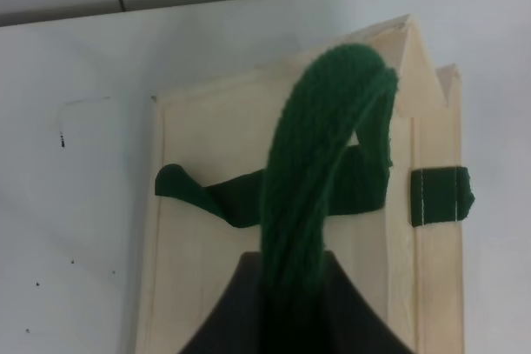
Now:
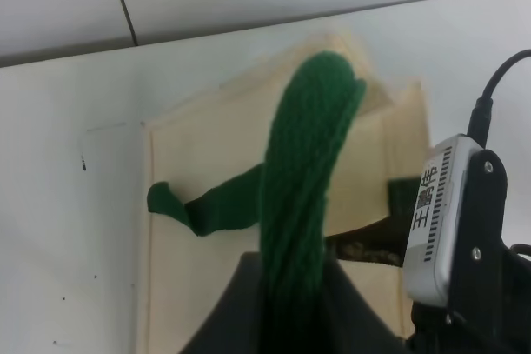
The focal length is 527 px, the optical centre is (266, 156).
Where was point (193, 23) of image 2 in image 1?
out of view
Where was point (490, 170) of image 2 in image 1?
moved
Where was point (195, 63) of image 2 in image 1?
[188, 33]
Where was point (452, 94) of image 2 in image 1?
[464, 78]
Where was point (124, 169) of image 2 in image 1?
[108, 147]
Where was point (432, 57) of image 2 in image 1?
[444, 37]
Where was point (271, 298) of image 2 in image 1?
on the gripper
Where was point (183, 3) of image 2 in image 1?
out of view
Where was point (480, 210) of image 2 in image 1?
moved
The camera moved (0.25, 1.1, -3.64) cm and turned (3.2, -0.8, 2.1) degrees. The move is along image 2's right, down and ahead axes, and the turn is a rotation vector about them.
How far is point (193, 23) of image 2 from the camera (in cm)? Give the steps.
In image 1: out of view, so can't triangulate
Depth ≈ 52.7 cm
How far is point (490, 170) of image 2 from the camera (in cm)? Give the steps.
In image 1: it moved, so can't triangulate
Depth ≈ 24.4 cm
